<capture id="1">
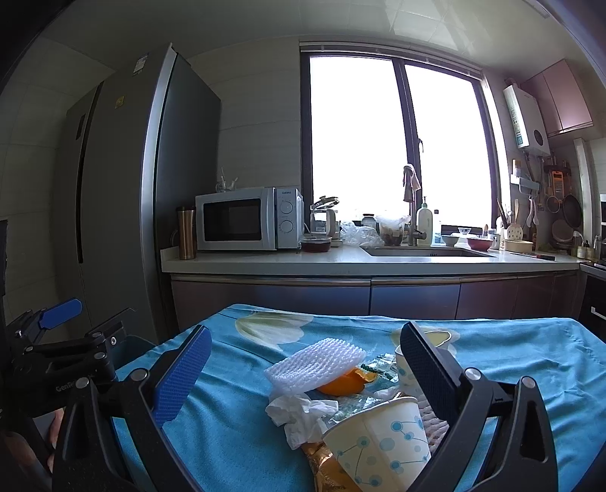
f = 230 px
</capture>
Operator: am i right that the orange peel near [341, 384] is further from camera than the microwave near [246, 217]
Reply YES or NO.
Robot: NO
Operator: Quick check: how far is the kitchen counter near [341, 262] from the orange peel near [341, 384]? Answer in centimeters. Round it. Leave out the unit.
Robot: 49
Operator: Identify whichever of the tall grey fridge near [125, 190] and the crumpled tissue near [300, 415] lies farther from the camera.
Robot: tall grey fridge
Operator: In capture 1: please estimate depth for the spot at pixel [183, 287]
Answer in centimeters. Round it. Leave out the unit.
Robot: 76
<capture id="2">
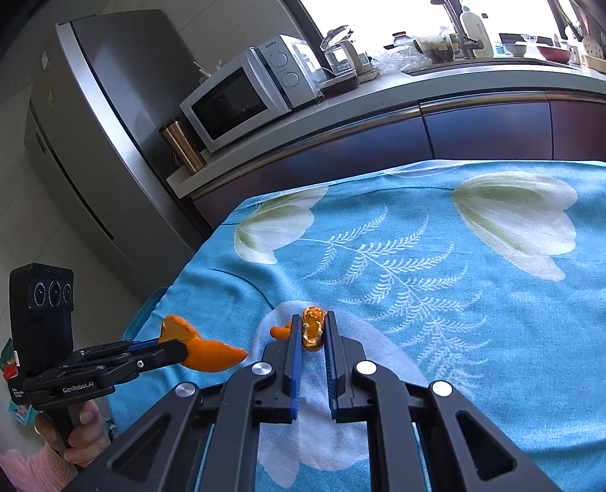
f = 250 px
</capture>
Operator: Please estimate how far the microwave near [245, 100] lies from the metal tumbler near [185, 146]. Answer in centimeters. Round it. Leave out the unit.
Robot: 24
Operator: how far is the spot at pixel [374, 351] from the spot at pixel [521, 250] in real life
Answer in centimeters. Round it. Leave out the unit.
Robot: 14
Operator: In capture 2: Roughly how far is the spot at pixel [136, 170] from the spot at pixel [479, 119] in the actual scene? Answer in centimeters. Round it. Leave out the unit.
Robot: 92
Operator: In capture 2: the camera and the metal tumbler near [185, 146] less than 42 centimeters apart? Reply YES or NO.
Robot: NO
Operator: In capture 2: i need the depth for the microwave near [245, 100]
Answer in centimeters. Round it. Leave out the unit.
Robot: 66
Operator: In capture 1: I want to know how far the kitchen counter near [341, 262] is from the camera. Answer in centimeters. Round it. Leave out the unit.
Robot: 71
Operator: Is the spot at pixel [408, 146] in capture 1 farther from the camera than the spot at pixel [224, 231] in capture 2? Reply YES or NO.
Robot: YES
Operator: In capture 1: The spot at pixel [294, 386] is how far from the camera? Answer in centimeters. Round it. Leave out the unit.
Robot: 22
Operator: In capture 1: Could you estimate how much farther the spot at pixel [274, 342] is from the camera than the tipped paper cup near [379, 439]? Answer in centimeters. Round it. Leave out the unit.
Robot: 27
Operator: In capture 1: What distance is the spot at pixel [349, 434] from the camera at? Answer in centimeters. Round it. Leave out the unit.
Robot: 14
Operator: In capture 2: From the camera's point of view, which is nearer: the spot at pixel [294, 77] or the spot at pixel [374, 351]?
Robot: spot at pixel [374, 351]
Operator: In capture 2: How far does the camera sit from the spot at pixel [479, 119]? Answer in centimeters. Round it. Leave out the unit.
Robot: 37
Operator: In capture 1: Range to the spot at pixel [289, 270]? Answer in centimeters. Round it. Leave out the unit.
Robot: 72
